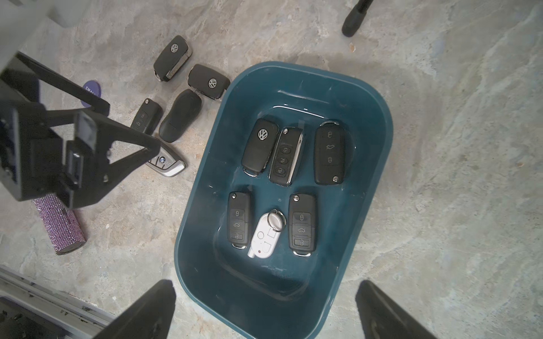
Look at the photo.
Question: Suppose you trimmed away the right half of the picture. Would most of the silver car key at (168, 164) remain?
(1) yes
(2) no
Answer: 1

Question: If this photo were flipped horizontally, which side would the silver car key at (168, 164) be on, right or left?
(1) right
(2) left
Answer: 1

